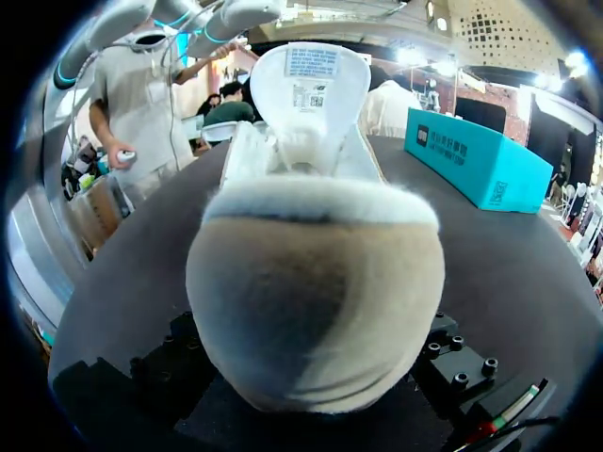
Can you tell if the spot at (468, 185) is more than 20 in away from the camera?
Nope
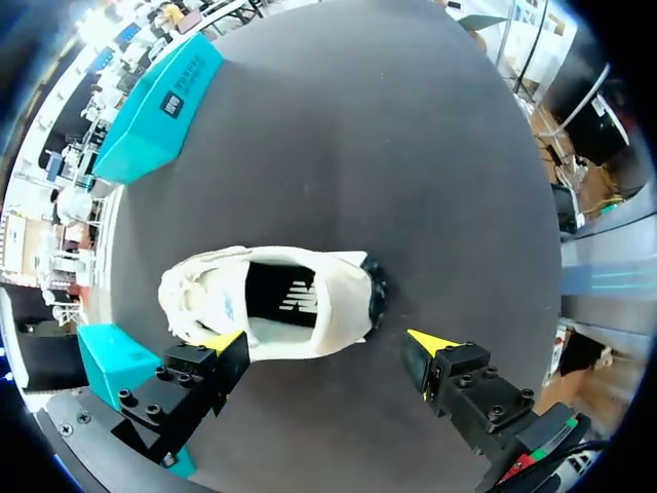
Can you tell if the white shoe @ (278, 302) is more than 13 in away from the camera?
Nope
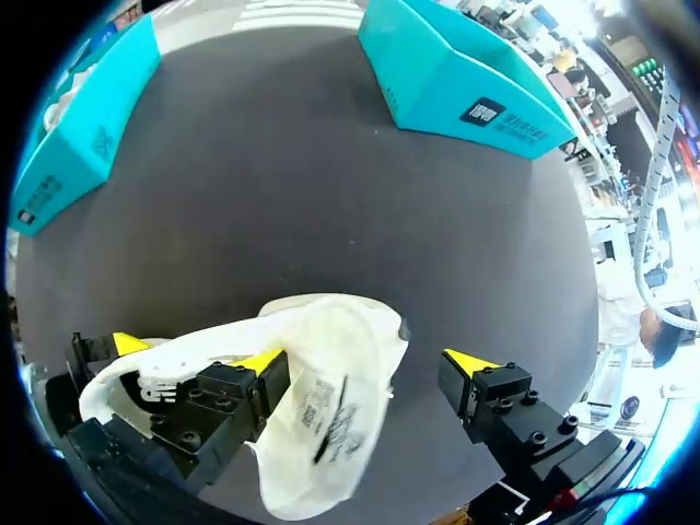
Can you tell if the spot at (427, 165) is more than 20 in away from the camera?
Nope
